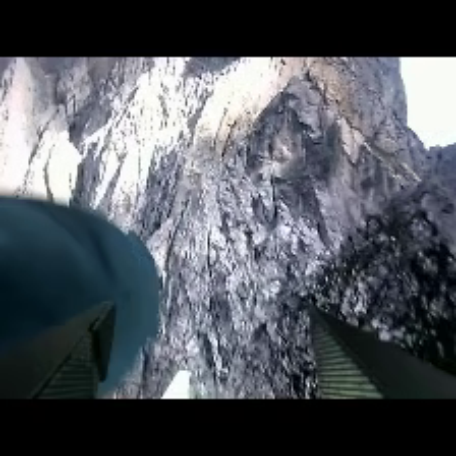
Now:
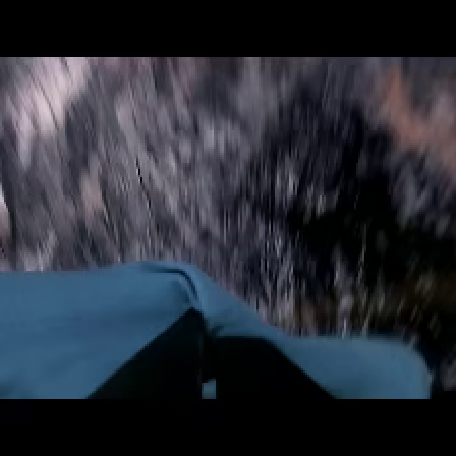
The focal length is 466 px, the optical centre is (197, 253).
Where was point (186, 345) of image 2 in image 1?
on the gripper
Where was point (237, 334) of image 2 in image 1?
on the gripper
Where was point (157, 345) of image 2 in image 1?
on the gripper
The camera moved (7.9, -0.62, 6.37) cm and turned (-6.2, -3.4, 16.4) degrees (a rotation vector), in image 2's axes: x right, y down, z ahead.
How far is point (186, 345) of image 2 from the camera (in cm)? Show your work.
Same point in image 1: it moves with the camera, so can't triangulate
Estimated depth ≈ 14.8 cm
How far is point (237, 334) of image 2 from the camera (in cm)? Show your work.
Same point in image 1: it moves with the camera, so can't triangulate
Estimated depth ≈ 15.8 cm
